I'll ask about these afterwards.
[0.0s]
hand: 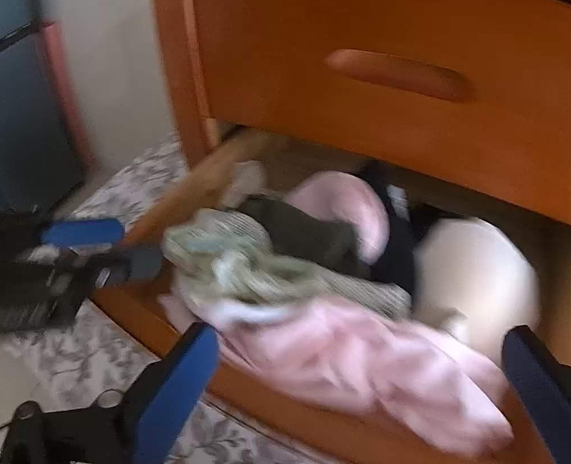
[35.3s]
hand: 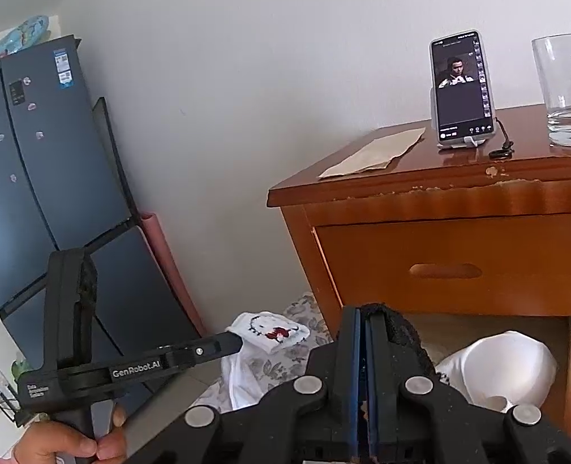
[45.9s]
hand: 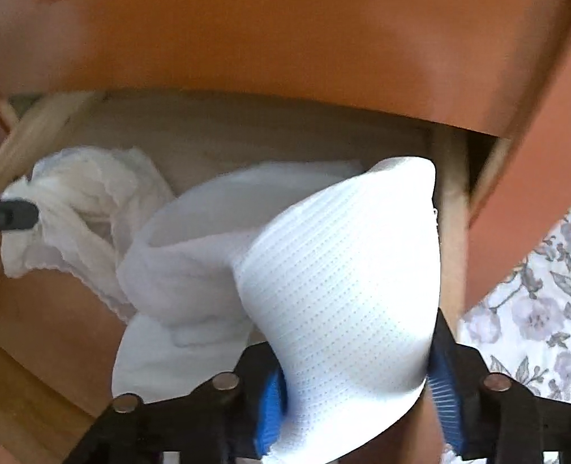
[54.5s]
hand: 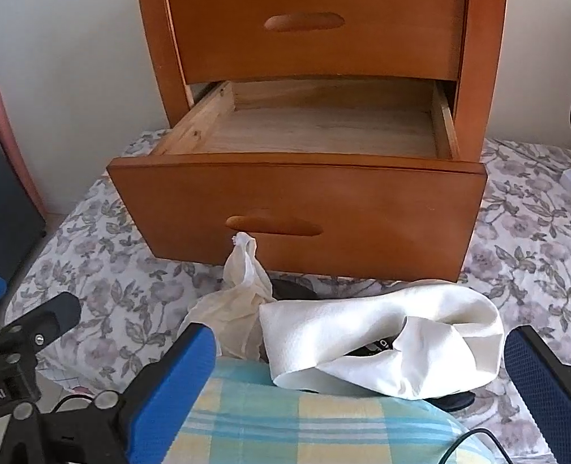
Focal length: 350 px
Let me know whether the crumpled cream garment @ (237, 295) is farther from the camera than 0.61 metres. no
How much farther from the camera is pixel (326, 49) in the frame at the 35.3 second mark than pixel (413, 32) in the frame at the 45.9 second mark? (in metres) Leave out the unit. 0.651
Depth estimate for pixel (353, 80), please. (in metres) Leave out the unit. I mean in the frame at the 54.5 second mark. 0.504
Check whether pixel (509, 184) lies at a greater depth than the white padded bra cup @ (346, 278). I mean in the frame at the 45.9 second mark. yes
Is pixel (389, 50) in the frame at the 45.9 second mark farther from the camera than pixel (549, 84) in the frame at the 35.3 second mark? no
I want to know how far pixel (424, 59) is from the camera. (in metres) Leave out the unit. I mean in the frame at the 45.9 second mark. 0.101
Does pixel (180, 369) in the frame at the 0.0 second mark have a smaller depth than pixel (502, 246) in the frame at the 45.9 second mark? yes
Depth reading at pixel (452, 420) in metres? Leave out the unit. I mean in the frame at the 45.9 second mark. 0.070
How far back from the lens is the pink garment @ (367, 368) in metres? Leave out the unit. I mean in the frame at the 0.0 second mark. 0.158
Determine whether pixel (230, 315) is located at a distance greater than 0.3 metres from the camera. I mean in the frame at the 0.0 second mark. no
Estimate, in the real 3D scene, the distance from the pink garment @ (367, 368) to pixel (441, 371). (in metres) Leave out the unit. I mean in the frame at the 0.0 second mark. 0.039
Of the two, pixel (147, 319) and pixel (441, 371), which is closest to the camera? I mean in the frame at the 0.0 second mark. pixel (441, 371)
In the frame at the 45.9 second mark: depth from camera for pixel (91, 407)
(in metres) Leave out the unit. 0.175
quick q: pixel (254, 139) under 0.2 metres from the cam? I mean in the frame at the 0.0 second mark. no
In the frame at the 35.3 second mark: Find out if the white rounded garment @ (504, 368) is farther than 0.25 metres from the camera yes
